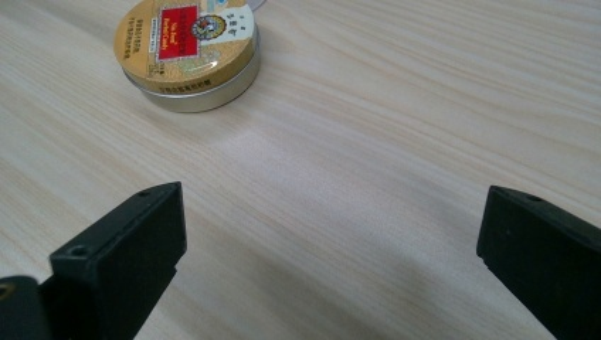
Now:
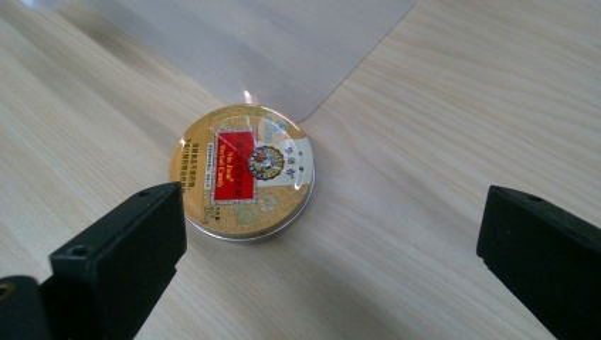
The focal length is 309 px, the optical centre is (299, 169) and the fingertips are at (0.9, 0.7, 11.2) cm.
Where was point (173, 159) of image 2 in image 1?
[117, 34]
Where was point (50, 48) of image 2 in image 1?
out of view
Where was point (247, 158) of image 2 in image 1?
[191, 26]
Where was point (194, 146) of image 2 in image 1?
[139, 22]
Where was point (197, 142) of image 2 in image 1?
[141, 18]
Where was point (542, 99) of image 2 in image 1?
out of view
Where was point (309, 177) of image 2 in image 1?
[251, 33]
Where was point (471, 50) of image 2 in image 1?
out of view
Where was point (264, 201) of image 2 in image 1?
[207, 55]
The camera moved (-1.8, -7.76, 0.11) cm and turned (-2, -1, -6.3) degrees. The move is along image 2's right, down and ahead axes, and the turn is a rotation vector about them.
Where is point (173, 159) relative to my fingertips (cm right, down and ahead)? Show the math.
In image 1: (117, 34)
Lens distortion: small
With the camera's turn undone = (117, 34) rotated by (2, 1, 6.3) degrees = (138, 3)
Disparity in y = 3 − 159 = -156 px
Pixels from centre = 3 − 169 = -166 px
Depth = (focal length × move down − pixels from centre × move ahead) / disparity = (309 × (-7.76) − (-166) × 0.11) / (-156) = (-2397.84 − (-18.26)) / (-156) = -2379.58 / (-156) = 15.3 cm
Right of the camera = (x − centre x) × depth / focal length = (173 − 299) × 15.3 / 309 = -6.2 cm
Down from the camera = (y − centre y) × depth / focal length = (159 − 169) × 15.3 / 309 = -0.5 cm
From the fingertips = (right, down, depth) − fingertips = (-6.2, -0.5, 15.3) − (0.9, 0.7, 11.2) = (-7.1, -1.2, 4.1) cm
Between the fingers? no
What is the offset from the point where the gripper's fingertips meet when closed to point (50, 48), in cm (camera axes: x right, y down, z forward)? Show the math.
In image 1: out of view, so can't triangulate
Depth ≈ 21.1 cm
Right of the camera ≈ -17.2 cm
Down from the camera ≈ -8.3 cm
From the fingertips = (right, down, depth) − fingertips = (-17.2, -8.3, 21.1) − (0.9, 0.7, 11.2) = (-18.1, -9.0, 9.9) cm
Between the fingers? no
